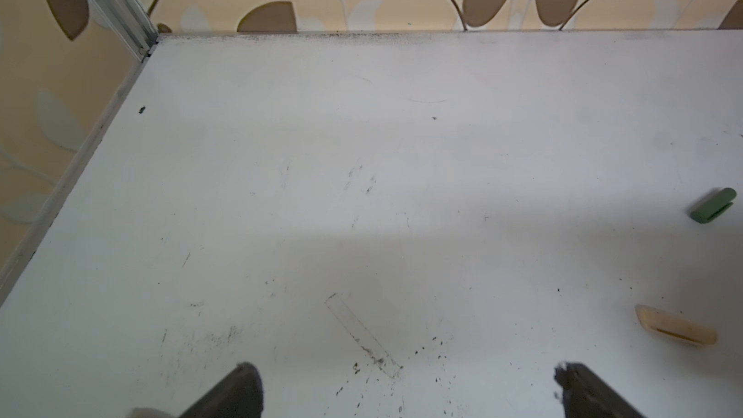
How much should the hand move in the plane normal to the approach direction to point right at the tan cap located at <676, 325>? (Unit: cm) 22.6 right, 11.4 down
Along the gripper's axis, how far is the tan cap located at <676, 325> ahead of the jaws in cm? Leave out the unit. 12.6
